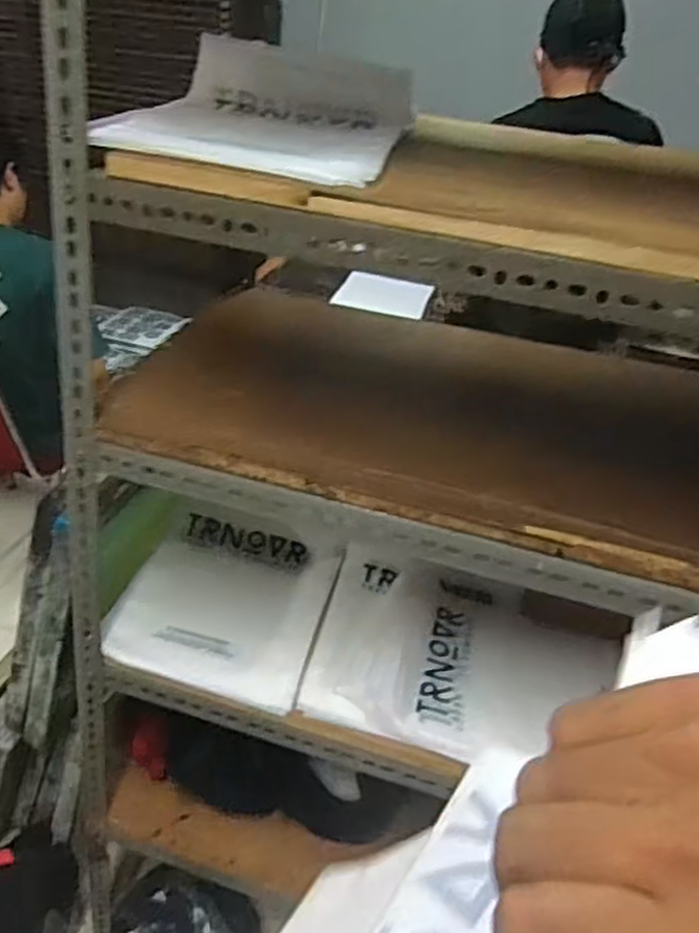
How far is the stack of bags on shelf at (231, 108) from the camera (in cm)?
74.7
